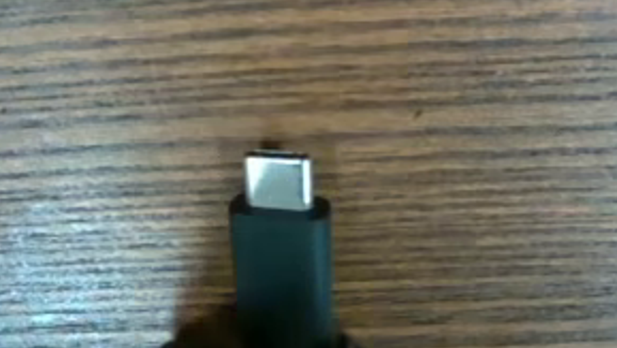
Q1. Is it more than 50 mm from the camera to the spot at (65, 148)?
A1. yes

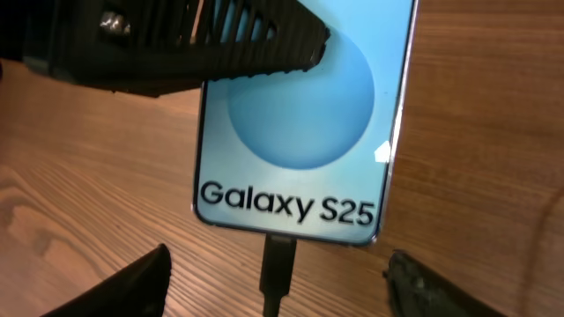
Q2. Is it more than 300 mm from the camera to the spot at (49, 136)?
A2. yes

